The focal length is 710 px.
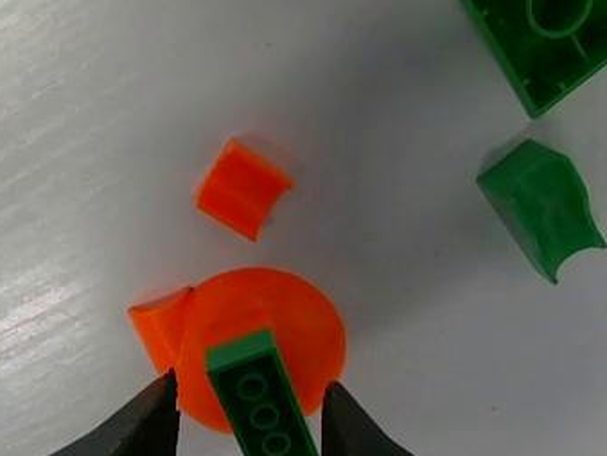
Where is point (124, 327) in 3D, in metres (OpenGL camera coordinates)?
(-0.044, -0.024, -0.169)

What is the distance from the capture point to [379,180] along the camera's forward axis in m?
0.167

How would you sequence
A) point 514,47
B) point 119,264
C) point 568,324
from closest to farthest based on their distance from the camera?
point 514,47 → point 119,264 → point 568,324

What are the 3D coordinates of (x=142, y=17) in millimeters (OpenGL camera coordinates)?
(-33, 43, -148)

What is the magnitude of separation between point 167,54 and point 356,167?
0.159 ft

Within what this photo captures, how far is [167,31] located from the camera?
0.149m

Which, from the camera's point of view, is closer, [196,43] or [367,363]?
[196,43]

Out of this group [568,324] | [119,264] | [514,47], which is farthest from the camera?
[568,324]

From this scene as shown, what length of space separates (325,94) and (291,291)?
0.153 feet

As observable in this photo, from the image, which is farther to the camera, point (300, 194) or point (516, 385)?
point (516, 385)

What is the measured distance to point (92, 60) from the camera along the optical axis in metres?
0.149

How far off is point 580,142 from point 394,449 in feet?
0.340

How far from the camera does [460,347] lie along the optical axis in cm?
18.5

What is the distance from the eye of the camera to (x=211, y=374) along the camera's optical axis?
144mm

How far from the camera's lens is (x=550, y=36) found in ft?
0.461

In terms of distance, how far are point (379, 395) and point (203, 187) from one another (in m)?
0.075

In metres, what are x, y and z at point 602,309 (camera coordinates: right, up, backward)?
(0.080, -0.022, -0.189)

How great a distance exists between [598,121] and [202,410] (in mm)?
118

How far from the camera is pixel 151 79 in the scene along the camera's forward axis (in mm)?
152

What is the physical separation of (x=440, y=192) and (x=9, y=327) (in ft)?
0.354

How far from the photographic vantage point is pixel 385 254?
173 mm

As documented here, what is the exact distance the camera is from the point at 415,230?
0.566 ft
